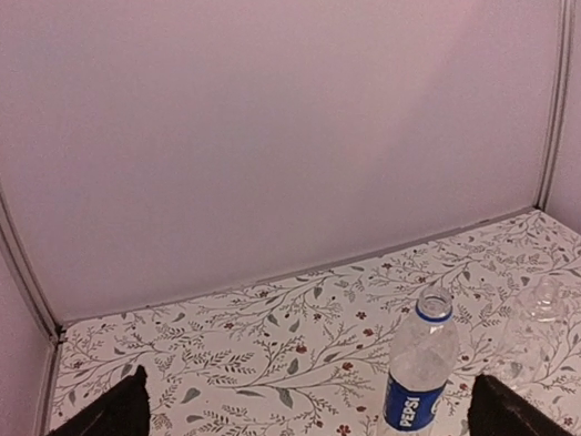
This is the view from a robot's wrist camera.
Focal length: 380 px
In the real scene, the spot at pixel column 108, row 111 and the spot at pixel column 152, row 421 are separated by 43.5 cm, point to point.
Looking through the camera, the spot at pixel column 462, row 77 is about 65.0 cm away.
The depth of the spot at pixel column 108, row 111 is 49.8 cm.
The distance from the camera to the spot at pixel column 77, row 335 is 56.8 cm.
